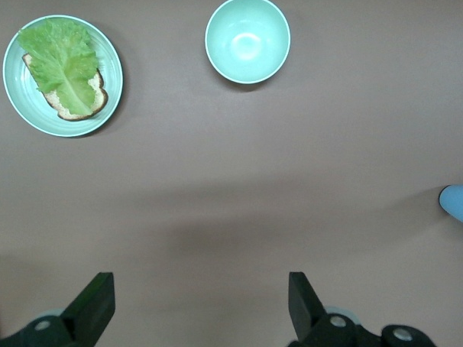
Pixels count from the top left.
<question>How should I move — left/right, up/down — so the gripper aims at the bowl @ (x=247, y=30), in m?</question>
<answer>Right by 0.055 metres, then up by 0.264 metres.</answer>
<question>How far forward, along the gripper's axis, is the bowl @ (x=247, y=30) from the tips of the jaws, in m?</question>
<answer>0.360 metres.</answer>
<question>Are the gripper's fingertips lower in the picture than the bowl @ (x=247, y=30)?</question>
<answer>Yes.</answer>
